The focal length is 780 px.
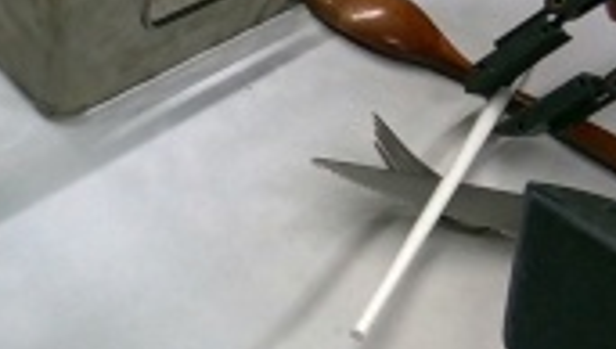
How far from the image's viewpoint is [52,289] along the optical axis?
23.1 centimetres

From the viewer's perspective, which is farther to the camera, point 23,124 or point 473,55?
point 473,55

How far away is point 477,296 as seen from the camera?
0.286m

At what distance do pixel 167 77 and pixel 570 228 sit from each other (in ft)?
0.772

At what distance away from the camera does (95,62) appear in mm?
262

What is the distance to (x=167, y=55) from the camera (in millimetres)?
297

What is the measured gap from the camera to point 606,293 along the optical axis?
89mm

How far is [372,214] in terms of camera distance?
0.297m

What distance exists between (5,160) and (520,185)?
20.1 centimetres

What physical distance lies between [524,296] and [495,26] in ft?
1.056

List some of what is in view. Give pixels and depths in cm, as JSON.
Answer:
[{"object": "white chopstick", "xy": [430, 221], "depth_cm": 27.6}, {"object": "brown wooden spoon", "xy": [405, 34], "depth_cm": 35.7}]

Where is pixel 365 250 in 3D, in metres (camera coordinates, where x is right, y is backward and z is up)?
(0.019, -0.284, -0.027)

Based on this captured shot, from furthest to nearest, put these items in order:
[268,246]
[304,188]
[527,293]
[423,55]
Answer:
[423,55]
[304,188]
[268,246]
[527,293]

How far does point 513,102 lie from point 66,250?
20.4cm

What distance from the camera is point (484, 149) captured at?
340 millimetres

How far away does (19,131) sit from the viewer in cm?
26.5

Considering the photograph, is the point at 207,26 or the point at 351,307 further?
the point at 207,26

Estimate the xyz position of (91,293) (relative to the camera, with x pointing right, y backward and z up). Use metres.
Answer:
(-0.067, -0.235, -0.037)
